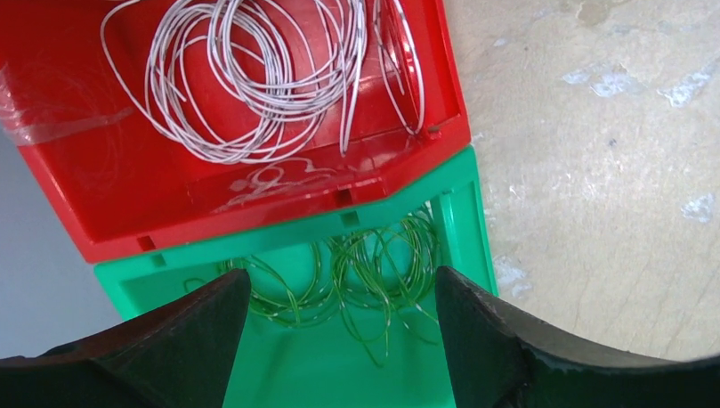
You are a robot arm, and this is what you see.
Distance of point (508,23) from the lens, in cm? approx. 18.8 cm
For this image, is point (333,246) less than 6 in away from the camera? no
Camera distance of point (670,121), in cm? approx. 19.6 cm
